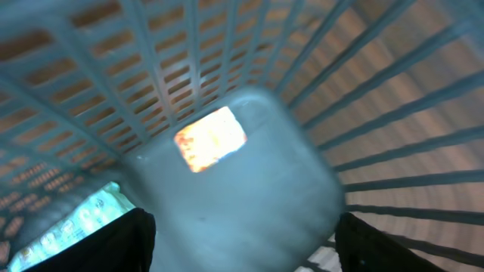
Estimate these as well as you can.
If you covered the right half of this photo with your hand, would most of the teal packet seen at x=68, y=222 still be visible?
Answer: Yes
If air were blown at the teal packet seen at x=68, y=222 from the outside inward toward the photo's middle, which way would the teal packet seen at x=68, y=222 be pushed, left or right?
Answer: Right
